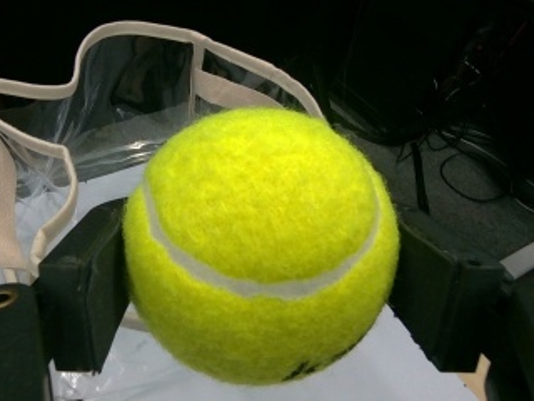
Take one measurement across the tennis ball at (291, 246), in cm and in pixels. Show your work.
Real size ≈ 5.9 cm
Edge pixels: (125, 246), (397, 246)
Apparent size = 397 − 125 = 272 px
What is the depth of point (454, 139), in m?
1.666
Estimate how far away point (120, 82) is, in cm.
35.4
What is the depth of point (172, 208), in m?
0.073
